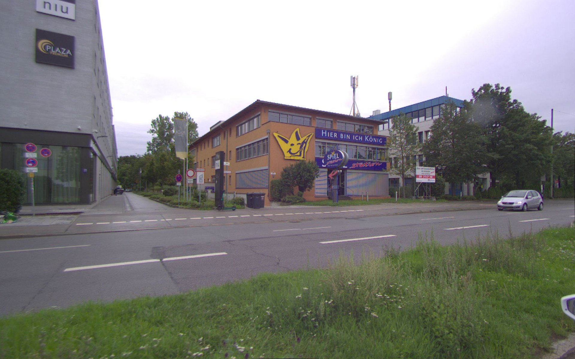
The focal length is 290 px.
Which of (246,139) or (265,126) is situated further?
(246,139)

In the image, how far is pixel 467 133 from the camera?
35.9 m

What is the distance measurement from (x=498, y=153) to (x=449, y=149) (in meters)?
6.08

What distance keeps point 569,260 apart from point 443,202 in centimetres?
2368

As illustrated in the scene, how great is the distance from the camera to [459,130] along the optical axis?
38.8 meters

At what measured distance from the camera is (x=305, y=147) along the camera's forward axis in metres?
31.8

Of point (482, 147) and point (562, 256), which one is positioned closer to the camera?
point (562, 256)

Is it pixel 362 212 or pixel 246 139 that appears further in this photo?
pixel 246 139

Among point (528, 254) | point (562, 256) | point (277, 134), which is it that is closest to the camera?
point (528, 254)

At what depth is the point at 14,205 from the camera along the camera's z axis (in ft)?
48.9

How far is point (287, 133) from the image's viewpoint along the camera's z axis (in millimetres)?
30900

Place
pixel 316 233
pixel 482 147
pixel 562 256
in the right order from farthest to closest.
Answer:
pixel 482 147 > pixel 316 233 > pixel 562 256

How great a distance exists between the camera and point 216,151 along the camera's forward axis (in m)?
46.1

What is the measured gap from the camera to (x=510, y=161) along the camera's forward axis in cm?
3451

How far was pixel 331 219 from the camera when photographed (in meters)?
15.2

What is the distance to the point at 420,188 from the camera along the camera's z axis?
38807 mm

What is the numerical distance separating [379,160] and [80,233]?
33.1 meters

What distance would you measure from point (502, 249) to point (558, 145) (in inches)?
2230

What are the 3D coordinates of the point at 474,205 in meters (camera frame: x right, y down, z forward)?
(15.52, 1.93, 24.71)

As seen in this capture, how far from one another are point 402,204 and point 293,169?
10.0 m

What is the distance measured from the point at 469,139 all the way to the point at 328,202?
2114 centimetres

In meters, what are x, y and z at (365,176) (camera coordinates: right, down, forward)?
(9.37, -0.61, 36.44)

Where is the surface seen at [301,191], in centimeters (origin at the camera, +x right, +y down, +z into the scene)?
(111, 83, 2775)
